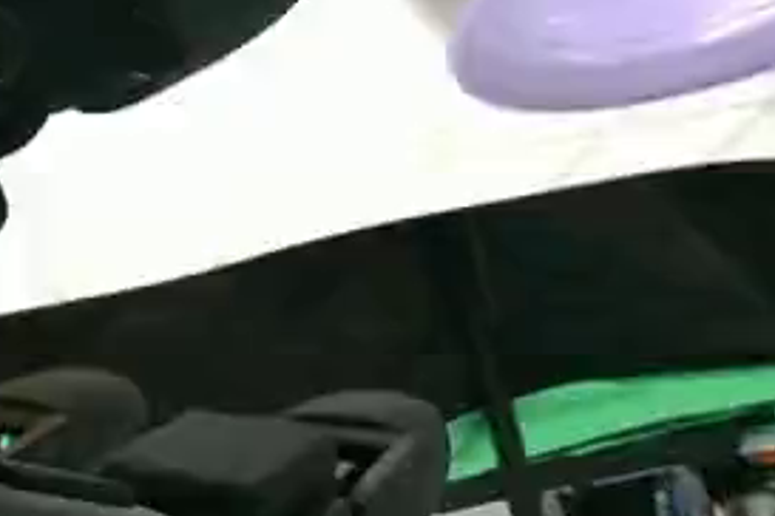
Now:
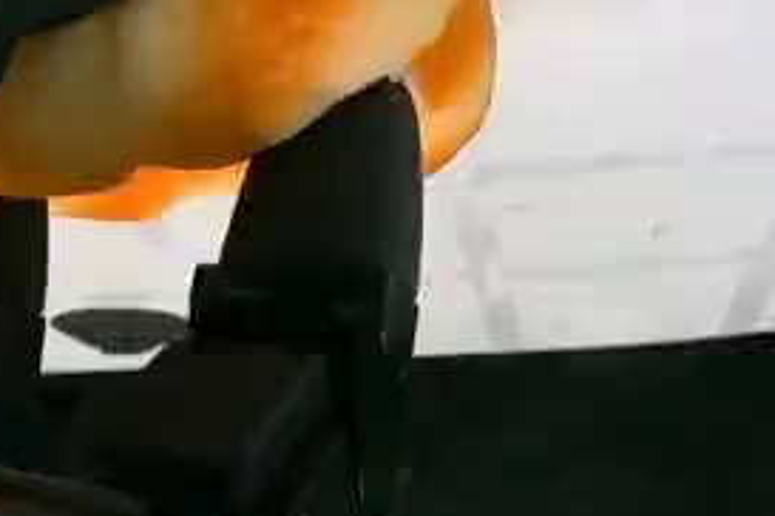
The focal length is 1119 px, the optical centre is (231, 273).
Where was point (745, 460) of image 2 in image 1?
[259, 373]
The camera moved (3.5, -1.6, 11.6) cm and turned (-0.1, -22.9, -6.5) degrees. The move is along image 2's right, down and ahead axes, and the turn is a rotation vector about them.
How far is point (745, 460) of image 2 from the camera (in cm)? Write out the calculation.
Match in image 1: (259, 373)
Lens distortion: small
Without the rotation = (259, 373) rotated by (0.1, 22.9, 6.5) degrees = (723, 410)
Shift in y = 410 - 460 = -50 px
Pixels from centre = 410 - 273 = 137 px
Depth = (focal length × move down - pixels from centre × move ahead) / shift = (1119 × (-1.6) - 137 × 11.6) / (-50) = (-1790.4 - 1589.2) / (-50) = -3379.6 / (-50) = 67.6 cm
